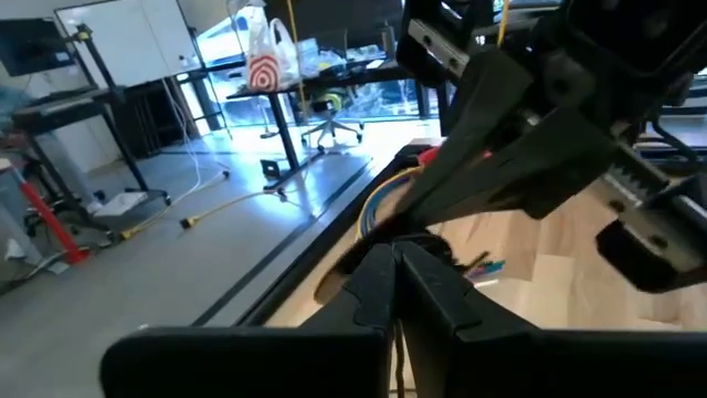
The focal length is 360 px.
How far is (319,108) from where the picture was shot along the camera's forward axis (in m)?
3.552

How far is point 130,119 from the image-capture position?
146.84 inches

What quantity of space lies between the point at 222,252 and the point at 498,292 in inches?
82.36

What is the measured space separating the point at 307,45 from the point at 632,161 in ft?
8.577

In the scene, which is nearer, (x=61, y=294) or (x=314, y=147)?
(x=61, y=294)

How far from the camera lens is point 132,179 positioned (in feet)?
11.431

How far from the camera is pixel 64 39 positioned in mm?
2518

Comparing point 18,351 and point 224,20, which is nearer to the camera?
point 18,351

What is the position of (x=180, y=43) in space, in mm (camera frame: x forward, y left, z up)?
(3623, 1800, 1622)

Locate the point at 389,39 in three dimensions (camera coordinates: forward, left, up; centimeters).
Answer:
(216.3, -19.9, 99.0)

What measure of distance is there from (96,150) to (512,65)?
418.0 cm

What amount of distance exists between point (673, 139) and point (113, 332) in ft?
7.244

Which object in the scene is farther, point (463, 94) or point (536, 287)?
point (536, 287)

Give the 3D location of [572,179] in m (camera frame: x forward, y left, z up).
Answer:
(0.146, -0.089, 0.009)

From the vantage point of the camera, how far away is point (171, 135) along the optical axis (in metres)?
4.128

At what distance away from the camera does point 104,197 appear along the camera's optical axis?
312.1 centimetres

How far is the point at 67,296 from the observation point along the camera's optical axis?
83.73 inches

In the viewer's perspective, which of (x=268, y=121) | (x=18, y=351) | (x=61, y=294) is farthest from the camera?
(x=268, y=121)

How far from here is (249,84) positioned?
236.2cm

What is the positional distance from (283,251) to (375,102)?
209.6 centimetres

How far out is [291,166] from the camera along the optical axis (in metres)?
3.154

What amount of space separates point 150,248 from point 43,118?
1144 millimetres

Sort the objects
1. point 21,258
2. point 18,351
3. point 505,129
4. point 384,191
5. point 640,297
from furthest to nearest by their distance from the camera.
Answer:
point 21,258, point 18,351, point 384,191, point 640,297, point 505,129
